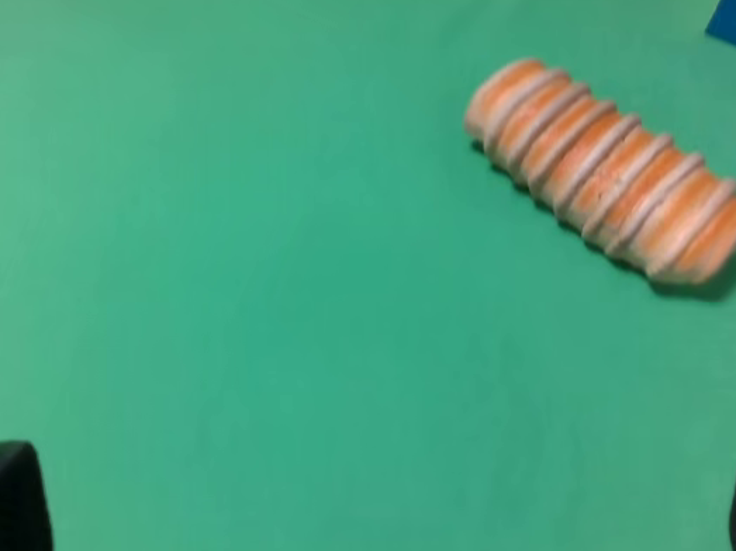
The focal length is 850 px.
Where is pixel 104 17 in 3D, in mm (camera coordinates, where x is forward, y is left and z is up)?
(484, 149, 146)

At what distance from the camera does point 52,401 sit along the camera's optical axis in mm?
376

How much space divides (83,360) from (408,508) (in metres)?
0.159

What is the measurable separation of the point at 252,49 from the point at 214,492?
24.6cm

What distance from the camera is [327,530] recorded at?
355 mm

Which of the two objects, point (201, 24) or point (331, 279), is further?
point (201, 24)

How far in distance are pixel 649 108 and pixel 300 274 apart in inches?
8.31

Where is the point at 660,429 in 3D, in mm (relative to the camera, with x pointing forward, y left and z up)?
(381, -128, -67)

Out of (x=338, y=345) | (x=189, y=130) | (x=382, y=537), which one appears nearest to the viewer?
(x=382, y=537)

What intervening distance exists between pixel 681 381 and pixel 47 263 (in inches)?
11.81

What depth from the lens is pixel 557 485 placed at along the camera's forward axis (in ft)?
1.206

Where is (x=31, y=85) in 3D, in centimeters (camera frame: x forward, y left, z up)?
(45.9, 18.0, 10.2)

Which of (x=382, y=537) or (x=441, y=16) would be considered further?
(x=441, y=16)

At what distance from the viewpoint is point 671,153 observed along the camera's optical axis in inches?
15.86

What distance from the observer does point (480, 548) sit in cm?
35.4

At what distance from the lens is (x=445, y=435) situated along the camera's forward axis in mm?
376

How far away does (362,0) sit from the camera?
49.7cm

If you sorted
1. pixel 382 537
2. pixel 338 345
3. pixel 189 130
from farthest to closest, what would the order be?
1. pixel 189 130
2. pixel 338 345
3. pixel 382 537

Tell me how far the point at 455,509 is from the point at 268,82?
24.6 cm

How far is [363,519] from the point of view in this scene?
35.7cm

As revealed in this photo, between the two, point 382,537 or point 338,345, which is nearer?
point 382,537

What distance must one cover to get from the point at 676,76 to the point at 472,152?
12.6 centimetres

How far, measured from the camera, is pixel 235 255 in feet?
1.358
